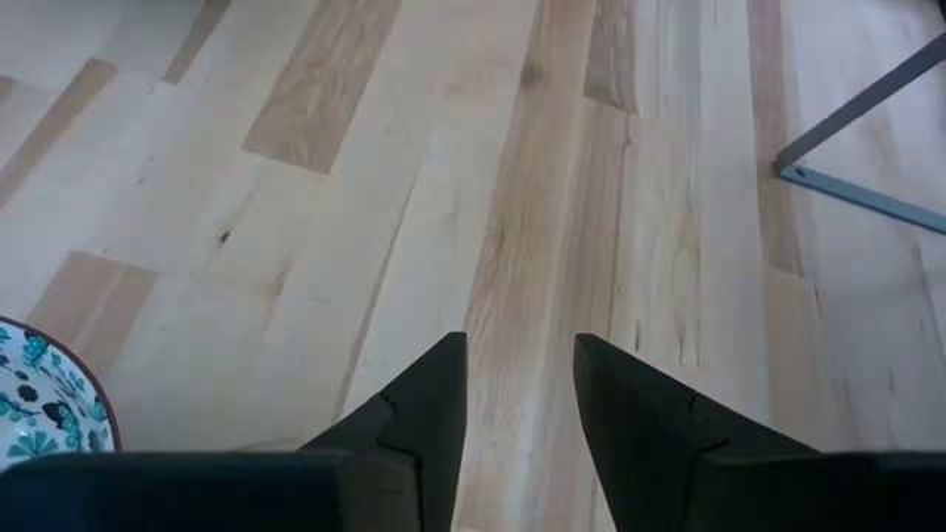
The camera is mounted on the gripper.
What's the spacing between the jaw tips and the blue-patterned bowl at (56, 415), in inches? 6.8
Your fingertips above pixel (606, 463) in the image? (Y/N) Y
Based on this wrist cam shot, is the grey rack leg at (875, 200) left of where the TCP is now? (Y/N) N
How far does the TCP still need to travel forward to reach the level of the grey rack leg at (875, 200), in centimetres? 24.1
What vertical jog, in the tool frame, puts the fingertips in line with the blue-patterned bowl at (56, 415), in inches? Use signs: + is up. -2.0
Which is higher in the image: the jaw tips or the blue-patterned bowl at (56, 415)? the jaw tips
